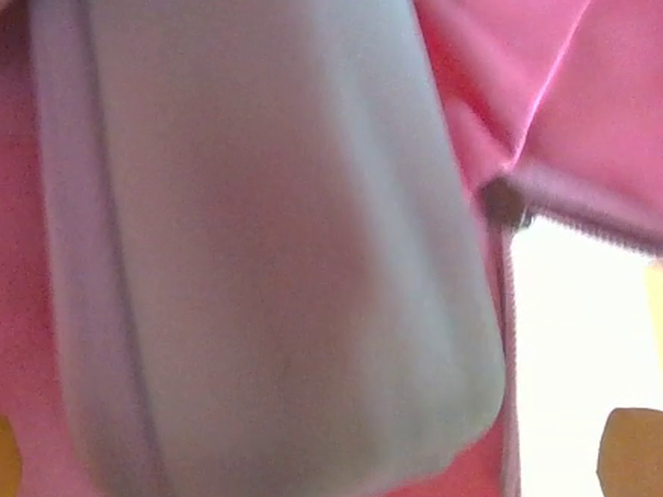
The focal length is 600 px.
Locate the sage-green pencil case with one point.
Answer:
[263,234]

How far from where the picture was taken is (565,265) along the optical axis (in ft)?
1.172

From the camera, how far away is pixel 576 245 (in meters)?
0.350

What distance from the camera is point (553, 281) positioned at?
0.365 m

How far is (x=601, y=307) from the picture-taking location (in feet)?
1.187

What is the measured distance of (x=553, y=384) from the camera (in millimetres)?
394
